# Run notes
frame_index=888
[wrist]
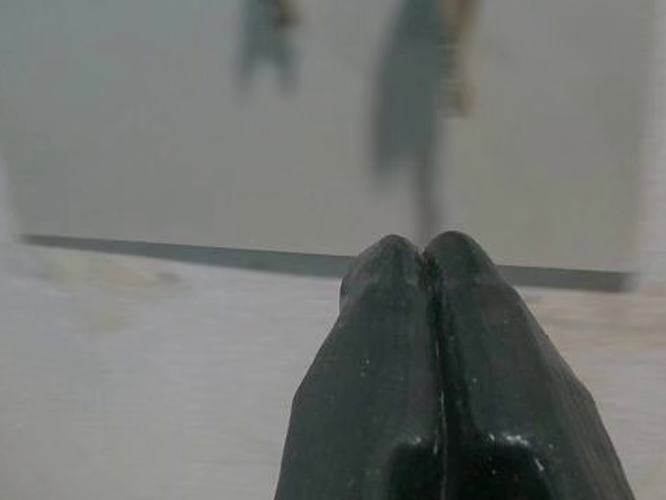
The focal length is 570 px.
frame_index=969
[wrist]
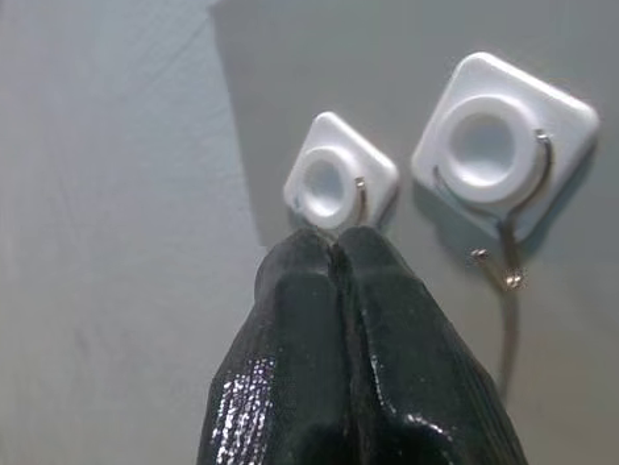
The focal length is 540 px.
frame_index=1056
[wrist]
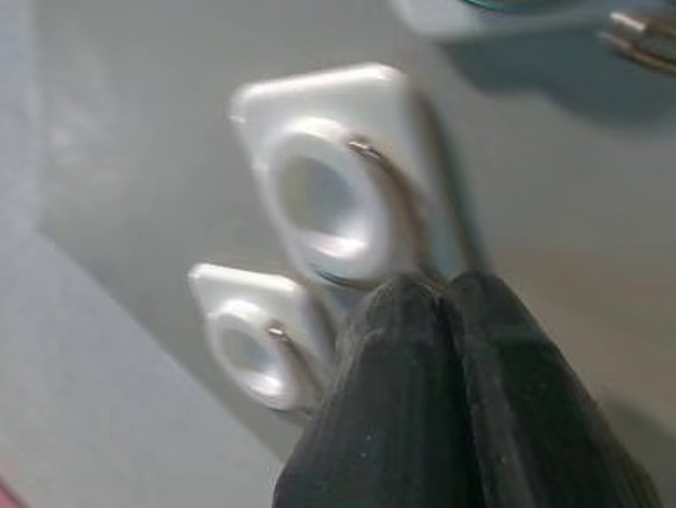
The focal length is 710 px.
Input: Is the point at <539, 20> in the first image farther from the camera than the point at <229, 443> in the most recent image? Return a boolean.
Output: False
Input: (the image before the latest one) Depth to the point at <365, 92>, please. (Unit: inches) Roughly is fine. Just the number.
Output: 7
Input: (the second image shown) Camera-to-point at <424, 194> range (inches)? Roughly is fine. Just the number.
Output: 6
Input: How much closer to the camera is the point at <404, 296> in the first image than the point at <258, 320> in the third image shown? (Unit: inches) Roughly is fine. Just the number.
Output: 3
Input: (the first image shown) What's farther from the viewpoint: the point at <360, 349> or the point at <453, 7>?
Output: point at <453, 7>
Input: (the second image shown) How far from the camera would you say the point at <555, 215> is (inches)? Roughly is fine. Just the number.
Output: 5
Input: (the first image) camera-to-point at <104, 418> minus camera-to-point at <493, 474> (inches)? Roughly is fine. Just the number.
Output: 10
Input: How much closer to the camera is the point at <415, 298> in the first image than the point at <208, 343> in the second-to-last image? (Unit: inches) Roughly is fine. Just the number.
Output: 8
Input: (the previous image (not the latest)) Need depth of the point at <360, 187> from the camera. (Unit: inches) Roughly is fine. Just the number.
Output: 7
